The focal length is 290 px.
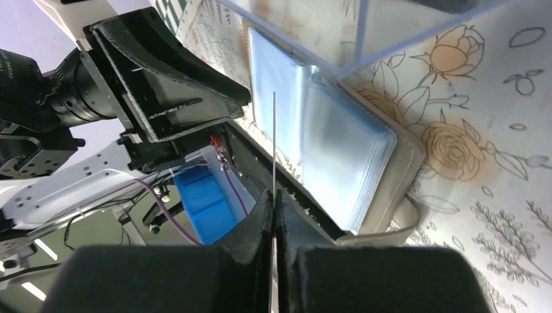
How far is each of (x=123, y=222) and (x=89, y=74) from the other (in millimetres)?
763

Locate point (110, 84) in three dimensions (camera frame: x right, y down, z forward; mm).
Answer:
(-131, -57, 226)

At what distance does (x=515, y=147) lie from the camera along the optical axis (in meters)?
0.094

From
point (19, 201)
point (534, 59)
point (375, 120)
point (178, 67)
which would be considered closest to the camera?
point (534, 59)

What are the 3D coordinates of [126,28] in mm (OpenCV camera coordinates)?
(-114, -97, 217)

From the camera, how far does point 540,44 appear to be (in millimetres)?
78

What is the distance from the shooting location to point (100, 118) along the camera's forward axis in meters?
0.273

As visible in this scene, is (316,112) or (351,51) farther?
(316,112)

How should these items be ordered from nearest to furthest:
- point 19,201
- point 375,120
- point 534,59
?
point 534,59
point 375,120
point 19,201

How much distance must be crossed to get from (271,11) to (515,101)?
15.1 centimetres

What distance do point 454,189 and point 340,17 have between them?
0.095 metres

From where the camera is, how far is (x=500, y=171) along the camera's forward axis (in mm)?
101

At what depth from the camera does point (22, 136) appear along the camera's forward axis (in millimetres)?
260

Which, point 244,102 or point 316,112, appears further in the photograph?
point 244,102

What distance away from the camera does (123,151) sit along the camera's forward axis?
0.470m

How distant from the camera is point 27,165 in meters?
0.288

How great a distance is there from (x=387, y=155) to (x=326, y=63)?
0.064 meters

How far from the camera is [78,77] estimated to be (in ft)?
0.794

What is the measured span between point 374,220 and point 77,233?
915mm

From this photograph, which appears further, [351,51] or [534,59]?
[351,51]

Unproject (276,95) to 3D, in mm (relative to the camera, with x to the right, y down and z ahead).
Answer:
(1, -44, 209)

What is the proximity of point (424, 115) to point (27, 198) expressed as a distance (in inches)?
21.61

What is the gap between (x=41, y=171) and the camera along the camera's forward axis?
313mm
